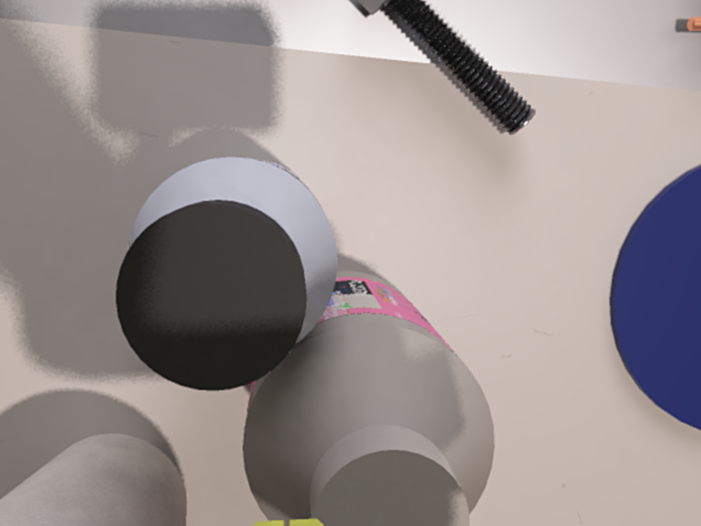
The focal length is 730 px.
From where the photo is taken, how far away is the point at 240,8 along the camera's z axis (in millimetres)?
244

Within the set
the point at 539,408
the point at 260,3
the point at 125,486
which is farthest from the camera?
the point at 539,408

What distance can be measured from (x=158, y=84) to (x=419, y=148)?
0.301 feet

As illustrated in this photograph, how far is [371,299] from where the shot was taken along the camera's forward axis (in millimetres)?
203

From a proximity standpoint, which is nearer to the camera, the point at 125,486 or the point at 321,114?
the point at 125,486

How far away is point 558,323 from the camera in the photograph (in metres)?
0.266

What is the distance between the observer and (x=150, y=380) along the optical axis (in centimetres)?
25.7

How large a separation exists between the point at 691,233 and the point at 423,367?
0.476 ft

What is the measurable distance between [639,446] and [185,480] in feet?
0.553

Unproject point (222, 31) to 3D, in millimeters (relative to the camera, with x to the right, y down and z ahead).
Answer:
(-43, -78, 244)

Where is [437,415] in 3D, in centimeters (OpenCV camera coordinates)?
(1.9, 3.3, 15.8)

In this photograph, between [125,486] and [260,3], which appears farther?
[260,3]

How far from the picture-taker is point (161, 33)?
24.2cm

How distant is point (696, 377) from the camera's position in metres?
0.269

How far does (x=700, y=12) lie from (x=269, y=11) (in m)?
0.149

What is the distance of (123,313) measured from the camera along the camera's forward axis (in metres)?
0.113

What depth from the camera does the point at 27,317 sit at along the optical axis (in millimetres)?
250
